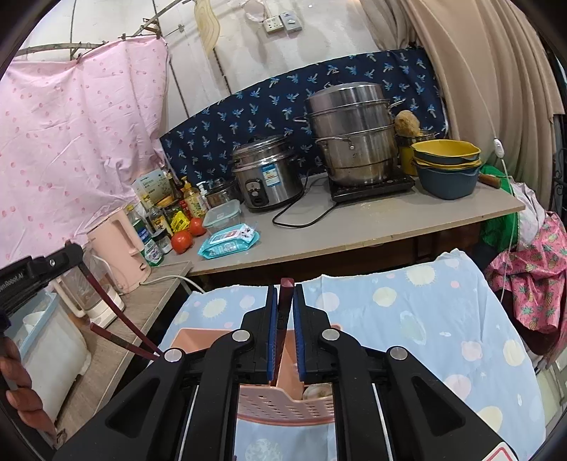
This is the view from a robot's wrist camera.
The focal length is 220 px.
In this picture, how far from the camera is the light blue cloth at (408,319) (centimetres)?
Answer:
The depth is 30.2 cm.
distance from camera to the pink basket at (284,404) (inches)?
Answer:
The pink basket at (284,404) sits about 6.7 in away.
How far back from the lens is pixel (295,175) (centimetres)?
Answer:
Somewhere near 82.6 cm.
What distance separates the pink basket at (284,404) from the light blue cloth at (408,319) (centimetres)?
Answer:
My estimate is 24.3 cm.
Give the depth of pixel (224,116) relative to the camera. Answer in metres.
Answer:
I'd estimate 0.919 m.
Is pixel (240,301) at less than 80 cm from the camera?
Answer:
yes
